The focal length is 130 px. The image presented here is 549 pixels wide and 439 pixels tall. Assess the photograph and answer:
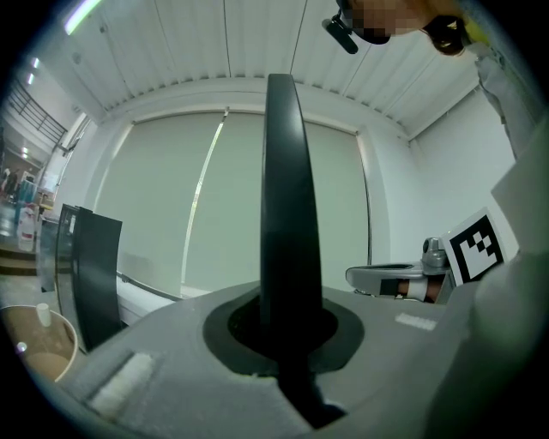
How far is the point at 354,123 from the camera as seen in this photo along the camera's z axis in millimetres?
1301

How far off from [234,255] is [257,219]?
0.347 m

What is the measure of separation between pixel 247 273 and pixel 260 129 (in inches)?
56.79

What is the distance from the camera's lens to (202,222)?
1.001 metres

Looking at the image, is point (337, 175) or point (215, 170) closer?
point (215, 170)

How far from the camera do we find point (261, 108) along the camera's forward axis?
125.2 centimetres

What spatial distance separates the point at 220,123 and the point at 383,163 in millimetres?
1865

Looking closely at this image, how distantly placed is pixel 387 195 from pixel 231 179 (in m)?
1.499

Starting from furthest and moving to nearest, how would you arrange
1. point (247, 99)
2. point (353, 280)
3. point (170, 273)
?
1. point (247, 99)
2. point (170, 273)
3. point (353, 280)

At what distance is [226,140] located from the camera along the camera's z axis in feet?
3.863

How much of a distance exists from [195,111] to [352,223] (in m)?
2.244

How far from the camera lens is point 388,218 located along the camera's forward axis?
0.993 meters

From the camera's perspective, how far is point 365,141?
128.8 cm

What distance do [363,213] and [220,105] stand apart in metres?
2.060

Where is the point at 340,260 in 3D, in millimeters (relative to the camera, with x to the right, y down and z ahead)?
(598, 403, 1093)

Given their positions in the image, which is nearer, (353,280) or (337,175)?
(353,280)

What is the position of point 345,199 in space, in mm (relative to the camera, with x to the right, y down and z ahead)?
(706, -177, 1212)

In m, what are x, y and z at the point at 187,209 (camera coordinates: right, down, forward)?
(-0.767, -0.063, 1.003)

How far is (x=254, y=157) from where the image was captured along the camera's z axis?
1170 millimetres

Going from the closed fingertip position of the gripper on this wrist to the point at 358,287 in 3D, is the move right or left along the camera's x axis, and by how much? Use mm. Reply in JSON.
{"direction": "right", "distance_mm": 106}

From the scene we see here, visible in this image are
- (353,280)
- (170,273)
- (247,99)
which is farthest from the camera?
(247,99)

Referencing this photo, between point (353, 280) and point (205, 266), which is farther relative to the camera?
point (205, 266)

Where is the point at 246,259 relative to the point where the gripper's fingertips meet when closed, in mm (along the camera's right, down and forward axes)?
(-237, 286, 878)

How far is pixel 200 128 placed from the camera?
46.36 inches

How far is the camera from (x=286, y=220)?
0.213ft

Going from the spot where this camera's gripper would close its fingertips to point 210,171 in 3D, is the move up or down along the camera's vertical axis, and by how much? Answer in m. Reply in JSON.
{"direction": "up", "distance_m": 0.480}

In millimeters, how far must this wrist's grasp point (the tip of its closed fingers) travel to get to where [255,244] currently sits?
941
